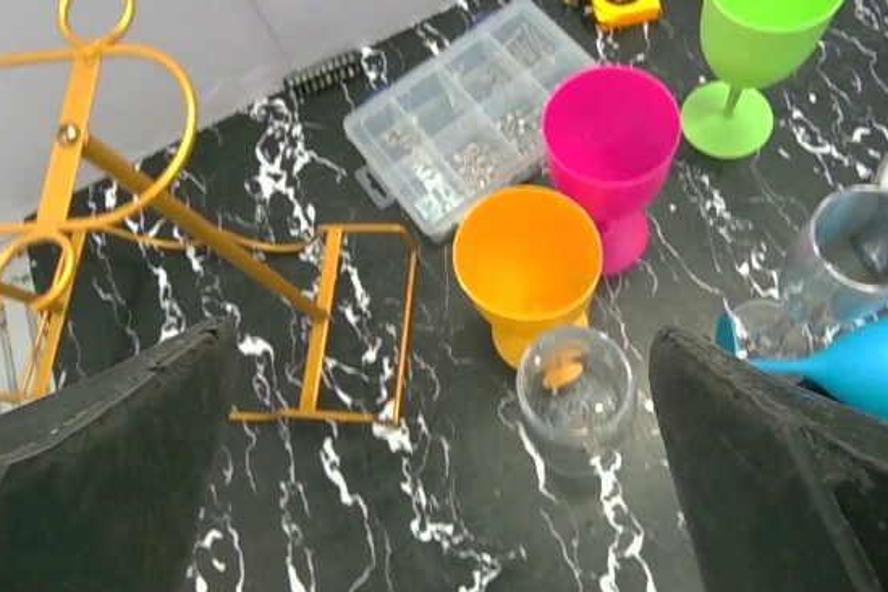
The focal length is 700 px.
Tool tip moves 0.26 metres along its heading. Still short of the gold rack at (70, 133) afterwards? (yes/no)
=> No.
Figure out whether the gold rack at (70, 133) lies left or right of the hand.
=> left
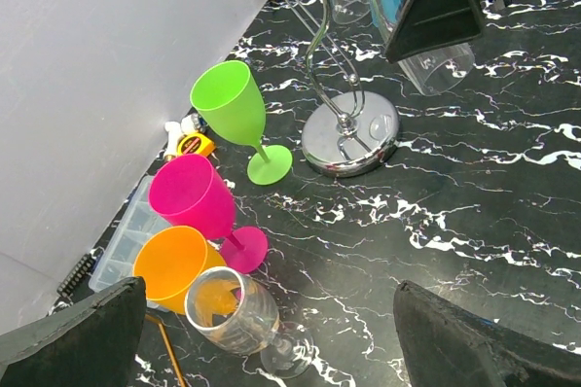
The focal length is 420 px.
Tool tip moves 0.1 metres along its heading. Still short of the green goblet at (235, 102) afterwards? (yes/no)
=> Yes.
Figure out whether the green goblet at (235, 102) lies left or right of the hand.
=> left
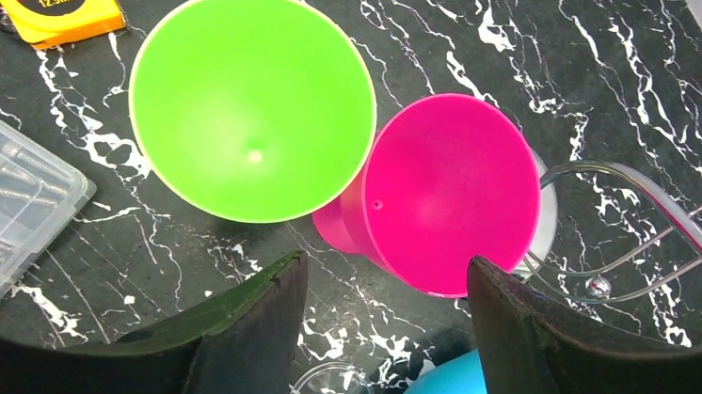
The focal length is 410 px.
Tool tip moves 0.4 metres along its heading. Still short of the yellow tape measure at (62, 7) afterwards? (yes/no)
=> No.
Figure out whether the yellow tape measure at (62, 7) lies left or right of the hand.
=> left
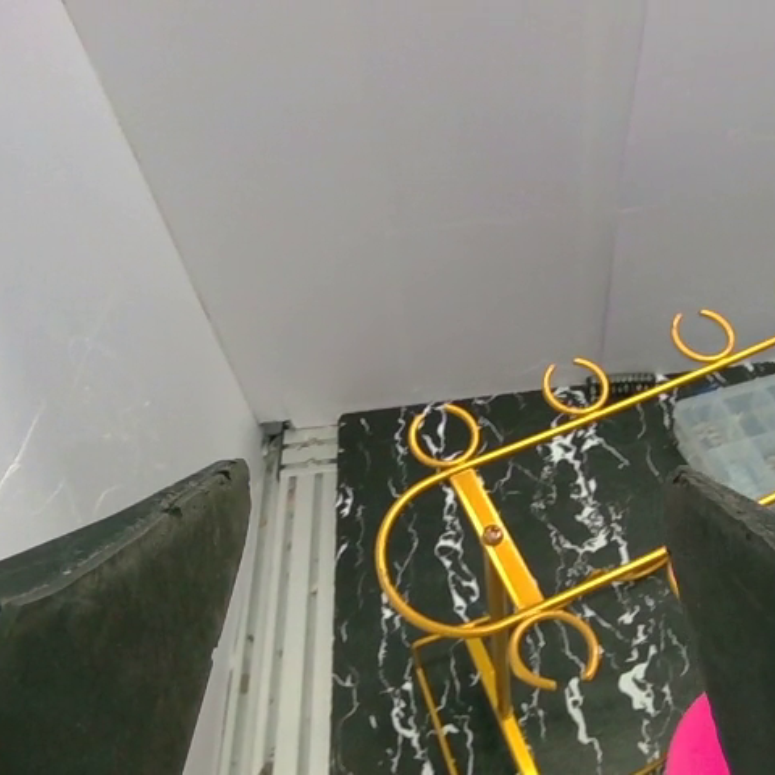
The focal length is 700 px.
Tool tip moves 0.024 metres along its heading. Still short of the gold rack at (498, 557) afterwards? (yes/no)
=> Yes.
Figure out whether the gold rack at (498, 557) lies left or right of the hand.
=> right
